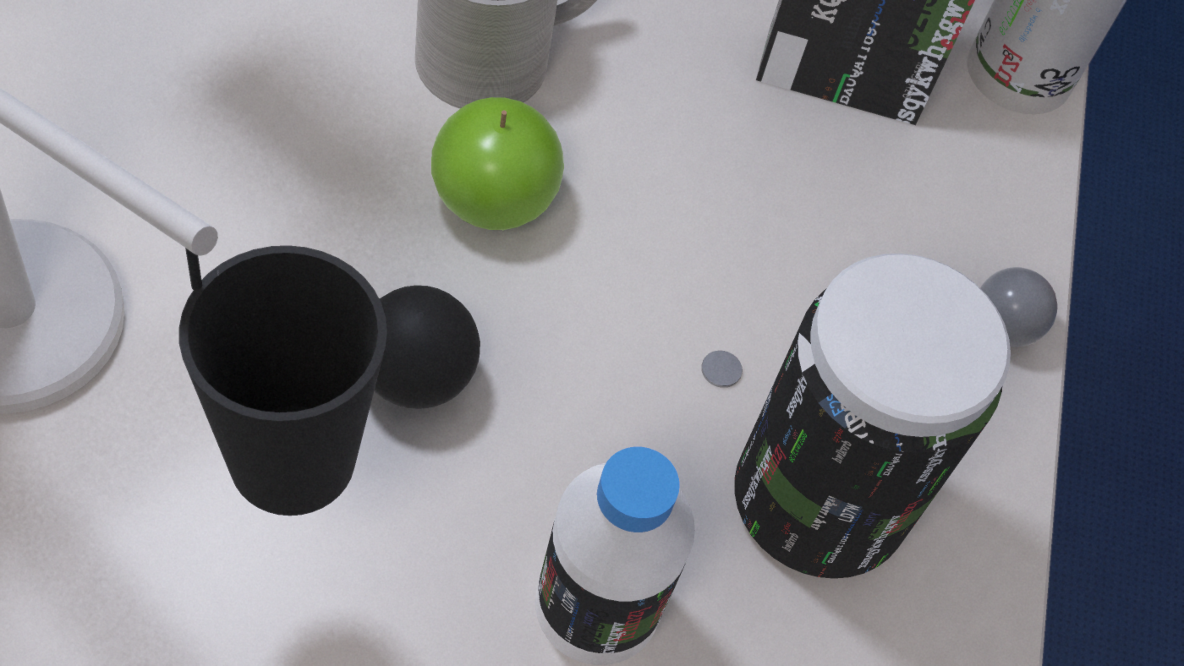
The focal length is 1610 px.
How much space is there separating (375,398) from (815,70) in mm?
302

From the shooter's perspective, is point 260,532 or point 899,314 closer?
point 899,314

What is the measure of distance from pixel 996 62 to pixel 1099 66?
1.36 meters

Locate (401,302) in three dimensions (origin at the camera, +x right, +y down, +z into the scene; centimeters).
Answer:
(-8.5, -1.4, 71.9)

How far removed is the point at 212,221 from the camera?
0.79 metres

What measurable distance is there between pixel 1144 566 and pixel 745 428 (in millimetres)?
1148

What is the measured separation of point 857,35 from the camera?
0.84 meters

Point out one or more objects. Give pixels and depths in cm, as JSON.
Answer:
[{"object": "ball", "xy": [1022, 303], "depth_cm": 78.4}, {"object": "jar", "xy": [870, 413], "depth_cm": 61.3}]

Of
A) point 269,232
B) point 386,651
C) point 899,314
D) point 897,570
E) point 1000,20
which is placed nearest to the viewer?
point 899,314

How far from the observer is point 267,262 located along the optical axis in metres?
0.55

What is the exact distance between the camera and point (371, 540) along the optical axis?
71.7cm

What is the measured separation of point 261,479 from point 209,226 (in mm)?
107

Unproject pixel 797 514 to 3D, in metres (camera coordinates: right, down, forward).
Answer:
(0.088, 0.078, 0.691)

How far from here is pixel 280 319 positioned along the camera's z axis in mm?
579

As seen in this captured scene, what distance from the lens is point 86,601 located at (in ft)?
2.25

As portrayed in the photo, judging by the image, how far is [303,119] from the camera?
832 mm

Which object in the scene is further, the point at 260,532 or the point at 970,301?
the point at 260,532

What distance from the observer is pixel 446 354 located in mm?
714
